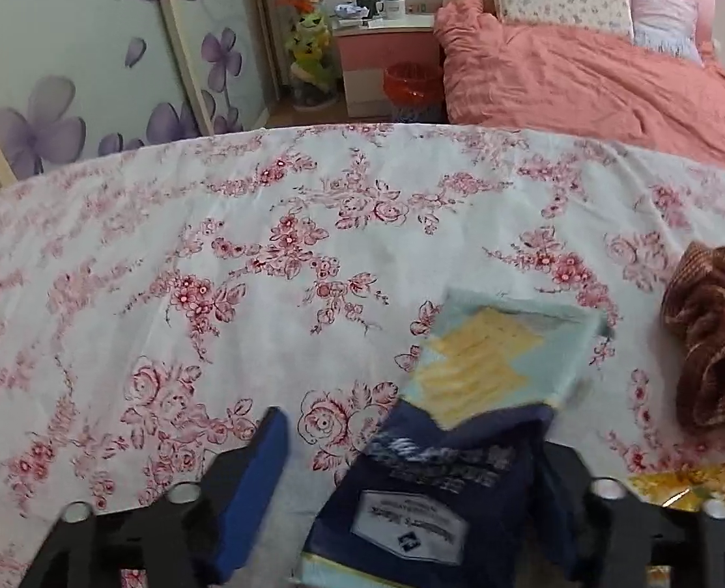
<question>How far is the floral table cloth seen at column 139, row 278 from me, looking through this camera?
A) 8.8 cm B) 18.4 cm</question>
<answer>B</answer>
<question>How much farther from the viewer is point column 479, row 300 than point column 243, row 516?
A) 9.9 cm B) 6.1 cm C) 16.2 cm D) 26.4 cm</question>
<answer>B</answer>
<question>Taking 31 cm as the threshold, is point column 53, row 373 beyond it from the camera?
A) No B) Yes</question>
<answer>A</answer>
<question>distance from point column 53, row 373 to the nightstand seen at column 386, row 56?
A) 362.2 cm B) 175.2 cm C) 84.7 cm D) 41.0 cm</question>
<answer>B</answer>
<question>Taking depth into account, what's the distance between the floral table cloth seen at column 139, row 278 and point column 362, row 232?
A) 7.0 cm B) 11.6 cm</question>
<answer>B</answer>
